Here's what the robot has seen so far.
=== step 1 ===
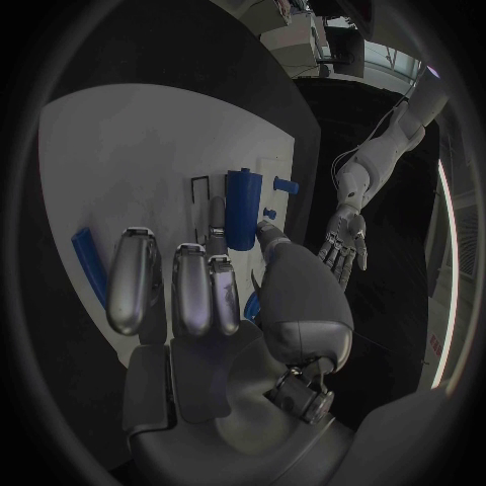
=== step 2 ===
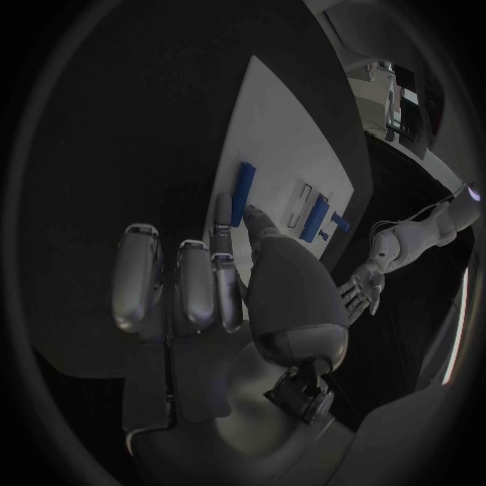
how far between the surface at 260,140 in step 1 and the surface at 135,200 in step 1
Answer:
Close to 17.5cm.
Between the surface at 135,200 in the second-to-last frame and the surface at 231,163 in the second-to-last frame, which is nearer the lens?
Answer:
Should be the surface at 135,200 in the second-to-last frame.
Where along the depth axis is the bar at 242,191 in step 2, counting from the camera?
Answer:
The depth is 12.0cm.
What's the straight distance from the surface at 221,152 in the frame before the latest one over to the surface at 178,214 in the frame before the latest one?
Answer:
About 7.1cm apart.
